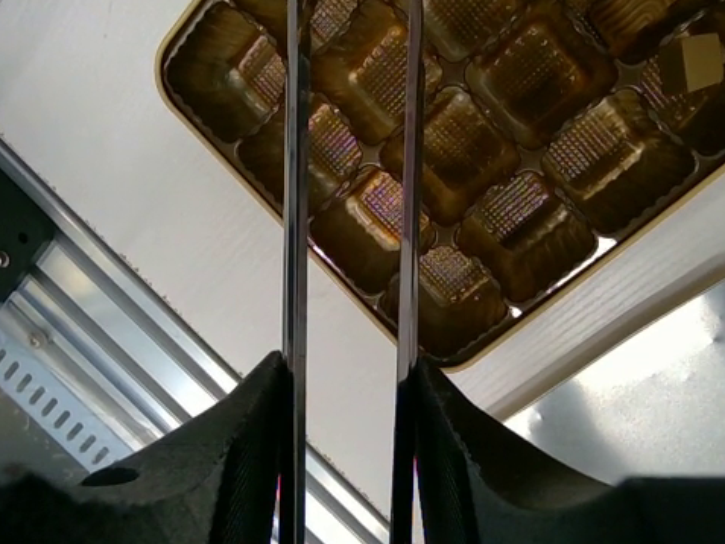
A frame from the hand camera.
Depth-wise, of point column 707, row 248 and point column 131, row 411, the nearer is point column 707, row 248.
The depth of point column 590, row 338 is 28.8 centimeters.
Point column 52, row 281 is at a depth of 34.4 centimeters.
The Euclidean distance from point column 25, row 41 to point column 707, row 248 measures 34.8 centimeters.
